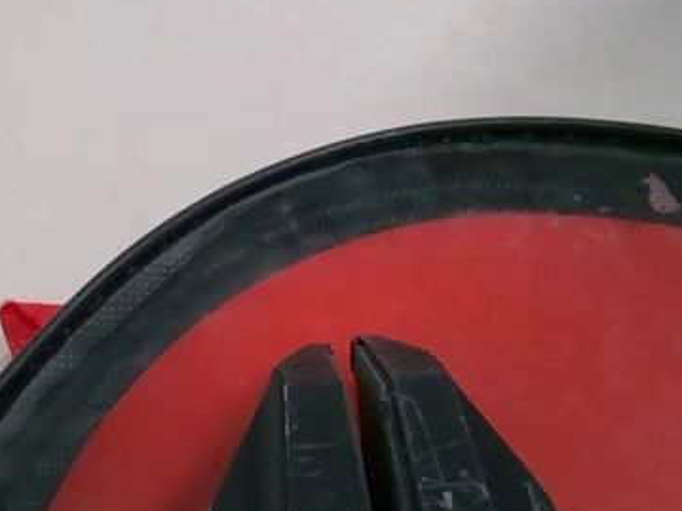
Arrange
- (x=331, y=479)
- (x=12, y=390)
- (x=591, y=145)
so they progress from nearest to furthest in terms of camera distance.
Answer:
1. (x=331, y=479)
2. (x=12, y=390)
3. (x=591, y=145)

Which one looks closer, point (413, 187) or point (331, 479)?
point (331, 479)

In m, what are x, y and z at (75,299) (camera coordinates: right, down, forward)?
(-0.043, 0.007, 0.118)

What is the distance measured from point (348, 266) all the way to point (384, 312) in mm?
11

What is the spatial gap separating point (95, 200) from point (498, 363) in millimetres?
97

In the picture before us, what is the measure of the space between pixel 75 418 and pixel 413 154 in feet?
0.249

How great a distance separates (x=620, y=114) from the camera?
17.2 cm

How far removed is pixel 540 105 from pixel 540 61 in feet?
0.055

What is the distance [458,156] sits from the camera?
0.143 metres

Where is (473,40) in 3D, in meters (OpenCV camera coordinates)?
(0.033, -0.054, 0.195)

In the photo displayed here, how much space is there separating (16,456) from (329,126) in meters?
0.105

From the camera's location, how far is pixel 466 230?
0.439 feet

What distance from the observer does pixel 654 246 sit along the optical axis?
136 millimetres

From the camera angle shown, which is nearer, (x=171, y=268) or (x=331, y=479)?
(x=331, y=479)

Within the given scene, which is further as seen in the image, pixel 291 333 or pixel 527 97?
pixel 527 97

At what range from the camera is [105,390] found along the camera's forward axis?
4.39 inches

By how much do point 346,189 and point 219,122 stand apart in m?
0.059

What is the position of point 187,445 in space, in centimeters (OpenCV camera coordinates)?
(-2.3, 2.8, 10.8)

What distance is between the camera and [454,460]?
70 millimetres

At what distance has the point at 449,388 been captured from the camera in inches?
3.23

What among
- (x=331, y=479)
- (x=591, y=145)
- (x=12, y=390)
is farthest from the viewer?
(x=591, y=145)

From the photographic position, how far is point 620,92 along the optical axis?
0.177 meters

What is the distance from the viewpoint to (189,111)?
0.614 feet
